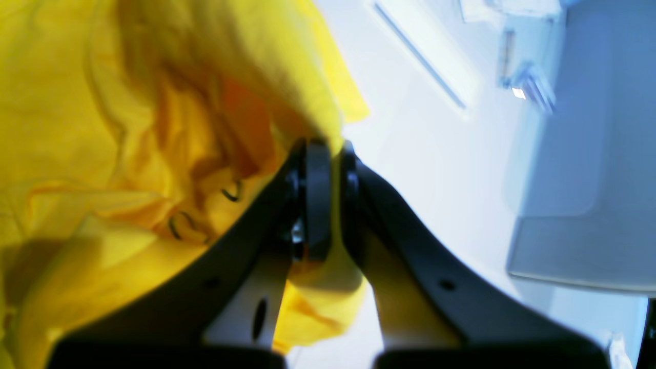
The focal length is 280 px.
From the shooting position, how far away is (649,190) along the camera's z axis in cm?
38.0

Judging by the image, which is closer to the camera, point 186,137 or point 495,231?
point 186,137

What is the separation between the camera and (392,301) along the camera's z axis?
72 millimetres

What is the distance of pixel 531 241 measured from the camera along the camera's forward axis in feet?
1.445

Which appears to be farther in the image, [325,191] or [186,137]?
[186,137]

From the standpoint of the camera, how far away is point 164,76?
0.194 m

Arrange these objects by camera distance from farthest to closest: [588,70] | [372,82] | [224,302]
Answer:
[588,70] → [372,82] → [224,302]

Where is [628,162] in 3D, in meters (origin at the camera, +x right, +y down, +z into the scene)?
(0.448, -0.033, 0.414)

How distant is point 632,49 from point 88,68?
0.804 meters

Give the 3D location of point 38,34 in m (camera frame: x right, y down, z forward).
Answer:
(-0.175, -0.091, 0.165)

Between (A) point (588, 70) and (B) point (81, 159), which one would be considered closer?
(B) point (81, 159)

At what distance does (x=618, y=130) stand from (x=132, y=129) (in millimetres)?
654

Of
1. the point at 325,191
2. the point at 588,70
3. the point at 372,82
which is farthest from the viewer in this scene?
the point at 588,70

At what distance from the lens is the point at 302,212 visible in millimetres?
96

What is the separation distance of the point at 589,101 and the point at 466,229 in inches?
14.97

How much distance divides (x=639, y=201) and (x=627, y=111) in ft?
0.564

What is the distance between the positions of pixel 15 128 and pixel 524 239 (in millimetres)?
584

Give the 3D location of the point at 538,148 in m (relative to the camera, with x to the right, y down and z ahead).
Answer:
(0.387, -0.067, 0.516)

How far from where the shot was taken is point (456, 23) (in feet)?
1.377

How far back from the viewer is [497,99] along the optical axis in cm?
46.3

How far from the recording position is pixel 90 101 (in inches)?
6.96

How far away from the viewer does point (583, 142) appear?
471mm

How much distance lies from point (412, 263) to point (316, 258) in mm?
44
